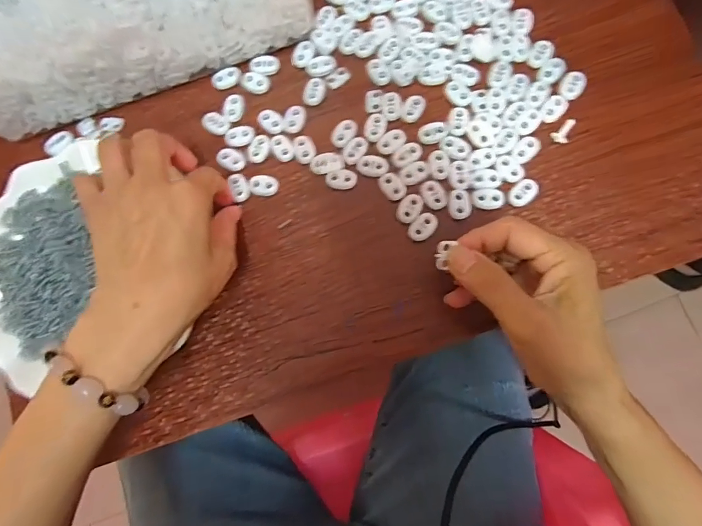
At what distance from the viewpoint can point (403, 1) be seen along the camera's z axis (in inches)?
13.64

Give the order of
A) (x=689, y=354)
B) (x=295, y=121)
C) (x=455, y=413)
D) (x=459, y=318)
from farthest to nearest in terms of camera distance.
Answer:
(x=689, y=354), (x=455, y=413), (x=295, y=121), (x=459, y=318)

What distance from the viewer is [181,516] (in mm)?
416

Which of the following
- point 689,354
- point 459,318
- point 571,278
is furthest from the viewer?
point 689,354

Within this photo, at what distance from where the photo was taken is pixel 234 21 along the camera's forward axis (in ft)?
1.092

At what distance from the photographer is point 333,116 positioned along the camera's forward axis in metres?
0.339

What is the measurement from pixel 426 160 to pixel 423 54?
88 millimetres

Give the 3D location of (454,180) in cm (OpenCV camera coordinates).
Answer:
(7.8, -6.2, 31.7)

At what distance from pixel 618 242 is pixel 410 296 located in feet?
0.520

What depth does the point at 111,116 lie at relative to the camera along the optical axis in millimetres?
353

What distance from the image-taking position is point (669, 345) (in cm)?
81.3

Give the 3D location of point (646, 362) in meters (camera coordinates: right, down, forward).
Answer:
(0.596, 0.200, 0.852)

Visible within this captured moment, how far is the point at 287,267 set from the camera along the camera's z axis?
0.325 meters

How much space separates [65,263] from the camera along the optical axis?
0.317 m

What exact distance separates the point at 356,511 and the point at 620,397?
322mm

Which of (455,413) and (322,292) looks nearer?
(322,292)

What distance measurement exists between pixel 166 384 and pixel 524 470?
0.330 m

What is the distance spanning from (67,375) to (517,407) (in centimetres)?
35.8

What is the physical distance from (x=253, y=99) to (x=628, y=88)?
0.290m

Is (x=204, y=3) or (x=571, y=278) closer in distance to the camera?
(x=571, y=278)

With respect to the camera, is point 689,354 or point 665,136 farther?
point 689,354

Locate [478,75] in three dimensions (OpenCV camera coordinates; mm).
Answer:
(99, -147, 330)

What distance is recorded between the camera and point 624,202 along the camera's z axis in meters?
0.315
